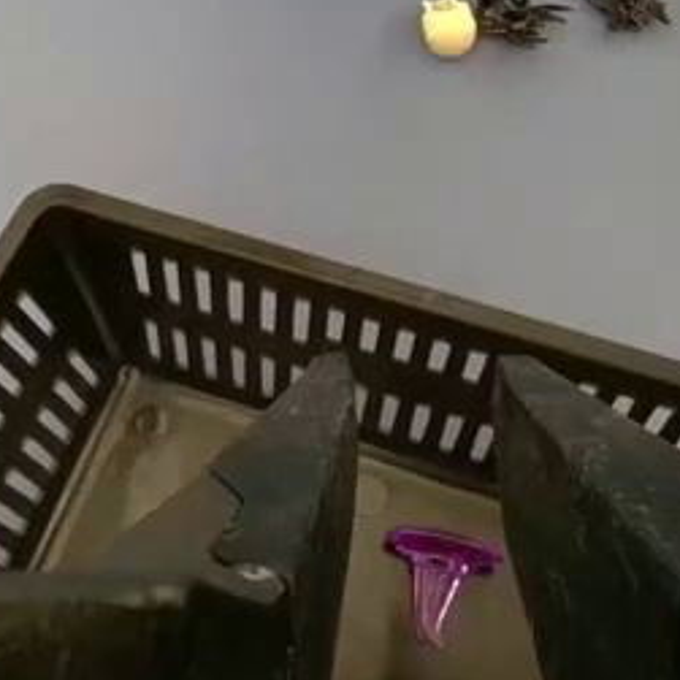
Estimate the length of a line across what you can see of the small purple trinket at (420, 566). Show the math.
Real span ≈ 1.9 cm
Edge pixels: (383, 539), (459, 595)
Span in pixels = √((459 - 383)² + (595 - 539)²) = 94 px
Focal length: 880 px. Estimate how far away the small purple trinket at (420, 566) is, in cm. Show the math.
Distance from the camera = focal length × real span / span in pixels = 880 × 1.9 / 94 = 17.8 cm
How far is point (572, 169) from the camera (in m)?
0.238
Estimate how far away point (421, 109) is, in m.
0.249
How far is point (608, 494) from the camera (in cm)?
6.9
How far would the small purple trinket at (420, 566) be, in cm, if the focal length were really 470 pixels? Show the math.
Distance from the camera = focal length × real span / span in pixels = 470 × 1.9 / 94 = 9.5 cm
